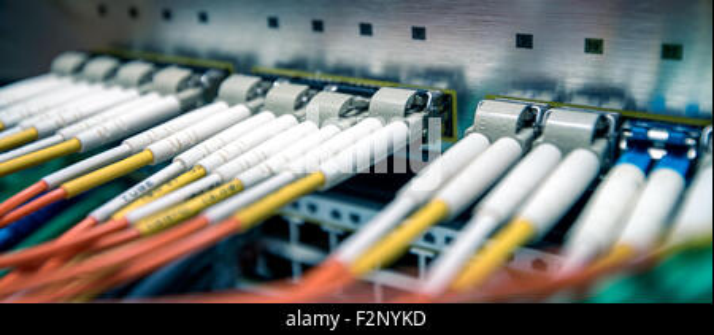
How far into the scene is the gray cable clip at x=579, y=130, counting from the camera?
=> The camera is 18.4 cm from the gray cable clip at x=579, y=130.
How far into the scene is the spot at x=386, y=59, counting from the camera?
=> The camera is 22.0 cm from the spot at x=386, y=59.
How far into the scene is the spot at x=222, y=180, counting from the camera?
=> The camera is 18.5 cm from the spot at x=222, y=180.
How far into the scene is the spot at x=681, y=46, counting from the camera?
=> The camera is 18.2 cm from the spot at x=681, y=46.
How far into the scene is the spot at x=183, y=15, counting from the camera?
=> The camera is 25.3 cm from the spot at x=183, y=15.
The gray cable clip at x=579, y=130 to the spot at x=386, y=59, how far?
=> It comes to 5.2 cm.
